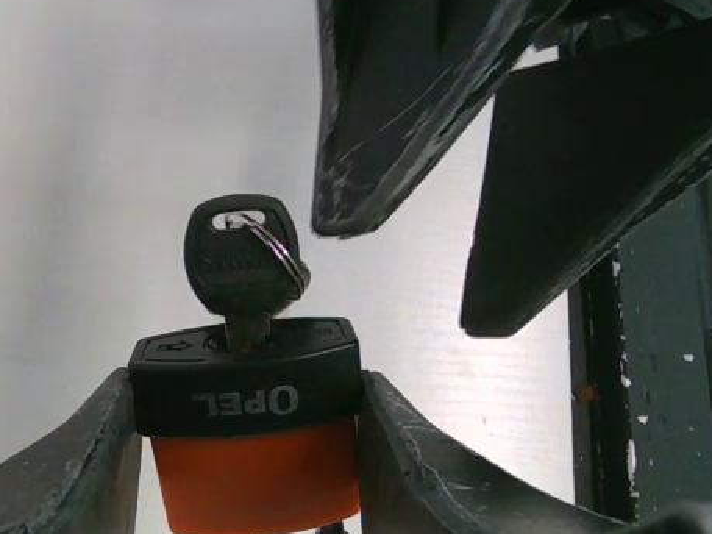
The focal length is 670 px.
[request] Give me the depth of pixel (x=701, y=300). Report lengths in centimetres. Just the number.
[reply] 33.2
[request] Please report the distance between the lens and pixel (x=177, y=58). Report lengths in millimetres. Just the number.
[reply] 331
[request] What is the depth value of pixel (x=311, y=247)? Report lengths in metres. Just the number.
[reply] 0.308
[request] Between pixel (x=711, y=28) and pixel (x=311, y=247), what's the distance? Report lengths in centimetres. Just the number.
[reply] 18.3
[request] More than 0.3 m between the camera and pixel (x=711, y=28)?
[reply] no
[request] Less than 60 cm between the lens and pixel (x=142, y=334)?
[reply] yes
